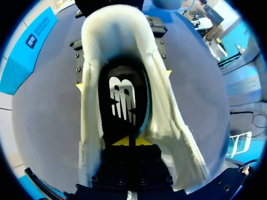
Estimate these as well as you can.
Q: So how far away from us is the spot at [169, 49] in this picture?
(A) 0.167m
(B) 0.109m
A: A
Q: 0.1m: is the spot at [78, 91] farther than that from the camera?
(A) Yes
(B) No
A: A
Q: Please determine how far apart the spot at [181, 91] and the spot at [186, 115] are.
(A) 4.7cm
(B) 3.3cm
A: A
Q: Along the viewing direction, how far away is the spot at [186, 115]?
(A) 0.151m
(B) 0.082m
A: A
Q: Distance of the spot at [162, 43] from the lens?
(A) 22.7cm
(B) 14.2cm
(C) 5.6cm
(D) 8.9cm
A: D
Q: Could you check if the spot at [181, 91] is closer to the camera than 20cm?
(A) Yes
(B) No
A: A
